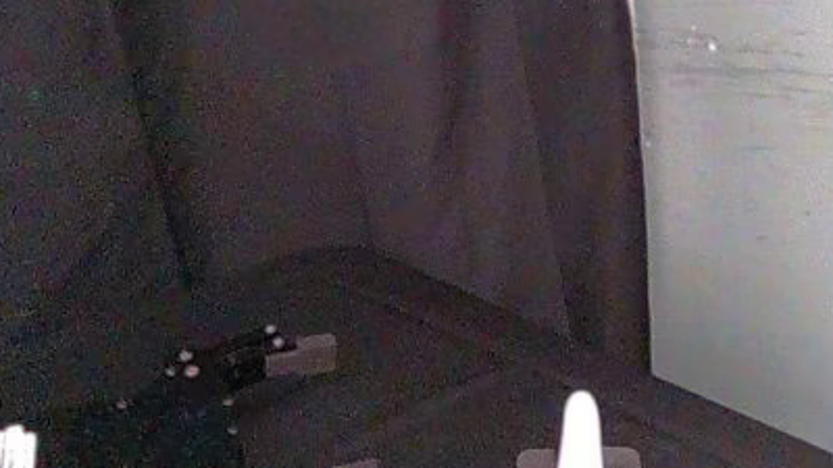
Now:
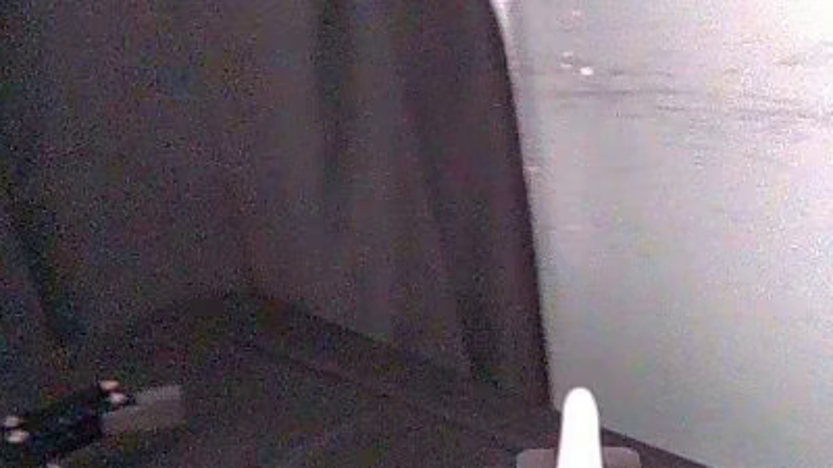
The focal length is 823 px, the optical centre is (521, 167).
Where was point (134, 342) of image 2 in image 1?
[260, 286]
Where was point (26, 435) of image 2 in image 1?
[198, 371]
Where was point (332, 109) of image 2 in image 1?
[454, 71]
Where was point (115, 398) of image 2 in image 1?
[275, 342]
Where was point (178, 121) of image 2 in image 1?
[308, 76]
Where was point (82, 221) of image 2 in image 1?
[216, 168]
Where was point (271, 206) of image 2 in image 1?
[391, 164]
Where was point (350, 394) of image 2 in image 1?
[472, 352]
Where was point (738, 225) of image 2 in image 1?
out of view
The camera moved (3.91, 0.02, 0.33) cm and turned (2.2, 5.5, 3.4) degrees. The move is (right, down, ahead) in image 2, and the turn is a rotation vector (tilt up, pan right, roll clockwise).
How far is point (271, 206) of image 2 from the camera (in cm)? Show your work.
In image 1: (391, 164)
Lens distortion: small
Without the rotation = (391, 164) rotated by (-2.2, -5.5, -3.4) degrees = (309, 206)
Parallax in x = 309 - 271 = 38 px
Pixels from centre = 309 - 521 = -212 px
Depth = (focal length · move right - pixels from centre · move ahead) / parallax = (823 · 3.91 - (-212) · 0.33) / 38 = (3217.93 - (-69.96)) / 38 = 3287.89 / 38 = 86.5 cm
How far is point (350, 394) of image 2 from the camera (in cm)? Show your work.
In image 1: (472, 352)
Lens distortion: small
Without the rotation = (472, 352) rotated by (-2.2, -5.5, -3.4) degrees = (403, 393)
Parallax in x = 403 - 350 = 53 px
Pixels from centre = 403 - 521 = -118 px
Depth = (focal length · move right - pixels from centre · move ahead) / parallax = (823 · 3.91 - (-118) · 0.33) / 53 = (3217.93 - (-38.94)) / 53 = 3256.87 / 53 = 61.5 cm
